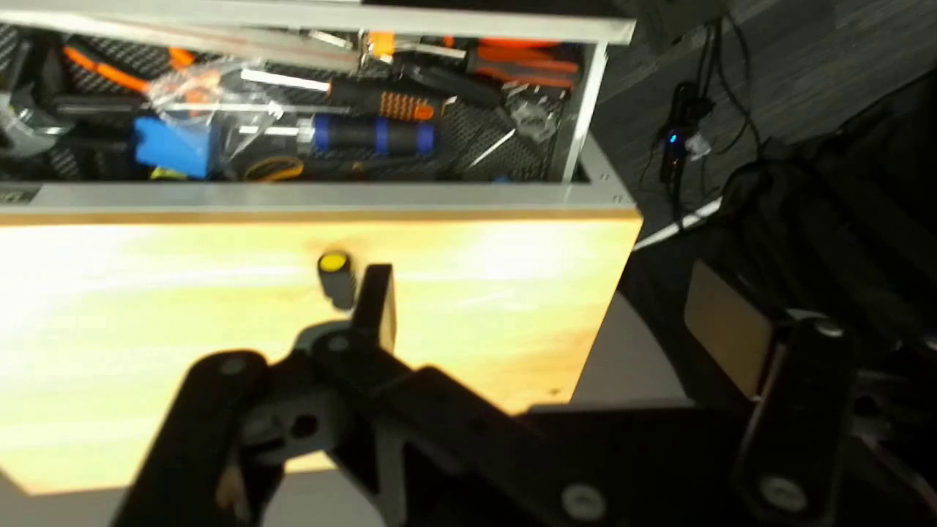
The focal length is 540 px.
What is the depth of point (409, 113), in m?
0.536
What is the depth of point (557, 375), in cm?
71.7
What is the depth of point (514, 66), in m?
0.506
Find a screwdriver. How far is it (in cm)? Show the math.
Location: (378, 97)
Opposite edges: (243, 68), (442, 111)
Size in pixels = √((442 - 243)² + (111 - 68)²) = 204 px
Actual size ≈ 18.6 cm
Distance from the camera = focal length · actual size / size in pixels = 540 · 18.6 / 204 = 49.2 cm
